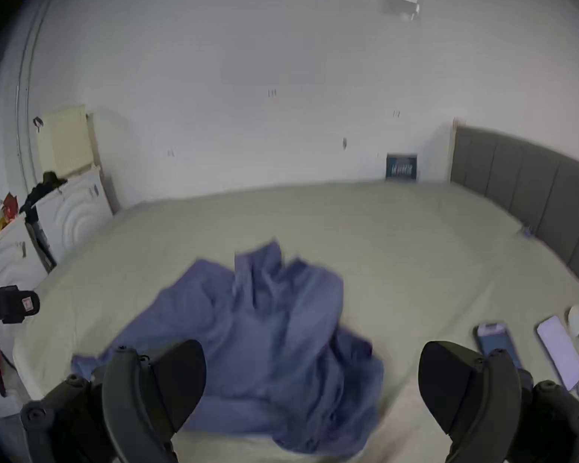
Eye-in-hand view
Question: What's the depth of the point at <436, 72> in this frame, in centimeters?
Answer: 71.9 centimeters

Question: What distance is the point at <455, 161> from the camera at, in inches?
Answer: 32.1 inches

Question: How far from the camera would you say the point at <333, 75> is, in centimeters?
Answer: 84.0 centimeters

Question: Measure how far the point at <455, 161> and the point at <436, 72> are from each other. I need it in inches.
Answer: 20.0 inches

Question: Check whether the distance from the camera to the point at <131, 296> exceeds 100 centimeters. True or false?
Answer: false

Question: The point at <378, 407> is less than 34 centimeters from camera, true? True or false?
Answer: true

